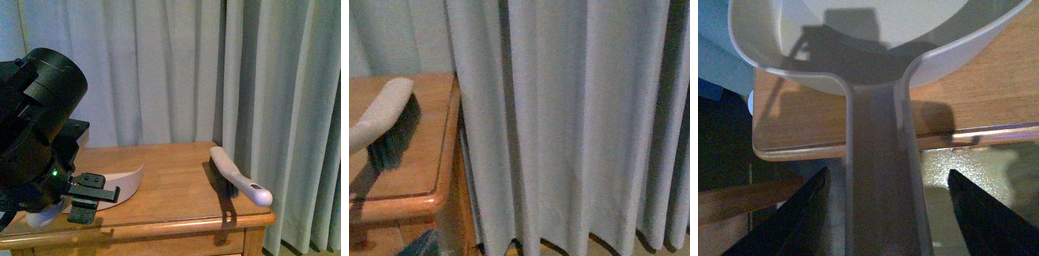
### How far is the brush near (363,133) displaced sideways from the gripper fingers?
Left: 0.210 m.

